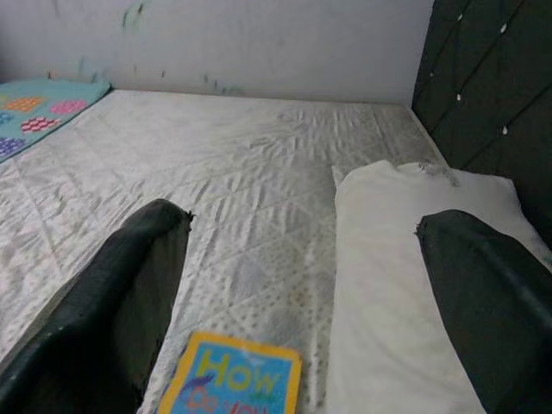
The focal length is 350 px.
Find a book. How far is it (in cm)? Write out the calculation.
Position in the image: (225, 375)
Edges: (175, 373), (299, 373)
Span in pixels = 299 - 175 = 124 px
True span ~ 16.3 cm
Distance = focal length * true span / span in pixels = 350 * 16.3 / 124 = 46.0 cm
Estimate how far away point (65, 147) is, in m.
1.014
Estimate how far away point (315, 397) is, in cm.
45.0
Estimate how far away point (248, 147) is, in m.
1.025
